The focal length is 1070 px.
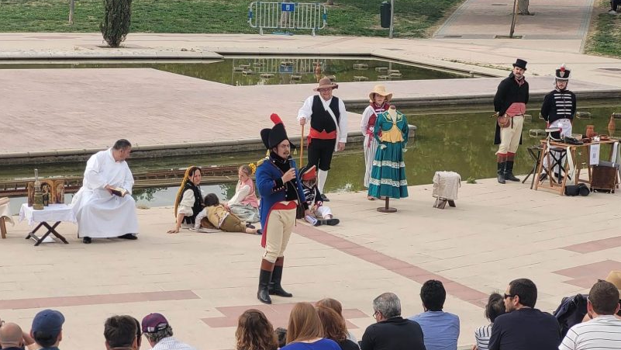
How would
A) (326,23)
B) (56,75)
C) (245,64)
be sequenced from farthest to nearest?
(326,23) → (245,64) → (56,75)

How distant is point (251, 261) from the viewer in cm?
1285

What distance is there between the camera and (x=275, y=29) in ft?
154

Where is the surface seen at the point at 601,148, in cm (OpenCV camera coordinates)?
(556, -50, 2043)

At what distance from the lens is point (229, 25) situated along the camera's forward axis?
47.2 m

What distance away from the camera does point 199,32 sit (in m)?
45.6

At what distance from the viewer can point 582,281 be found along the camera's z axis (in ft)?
40.1

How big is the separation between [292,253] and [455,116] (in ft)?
43.7

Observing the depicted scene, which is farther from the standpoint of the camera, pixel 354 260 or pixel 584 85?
pixel 584 85

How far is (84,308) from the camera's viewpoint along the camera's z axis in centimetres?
1056

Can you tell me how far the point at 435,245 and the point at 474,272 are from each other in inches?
49.1

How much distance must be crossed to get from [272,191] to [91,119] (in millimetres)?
11464

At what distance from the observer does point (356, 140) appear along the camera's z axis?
21.1 m

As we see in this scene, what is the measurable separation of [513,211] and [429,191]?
1.78 m

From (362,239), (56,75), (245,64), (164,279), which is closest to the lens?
(164,279)

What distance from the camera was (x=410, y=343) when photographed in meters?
7.59

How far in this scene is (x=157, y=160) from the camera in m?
19.1

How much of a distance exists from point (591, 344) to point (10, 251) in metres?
8.03

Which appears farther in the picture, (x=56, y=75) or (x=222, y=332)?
(x=56, y=75)

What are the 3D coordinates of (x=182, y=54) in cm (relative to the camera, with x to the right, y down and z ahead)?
(-426, -400, 3572)

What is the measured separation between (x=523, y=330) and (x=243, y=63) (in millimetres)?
28304

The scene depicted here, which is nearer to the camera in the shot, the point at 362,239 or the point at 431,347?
the point at 431,347

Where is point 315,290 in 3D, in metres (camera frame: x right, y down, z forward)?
(0.05, 1.26, 11.66)
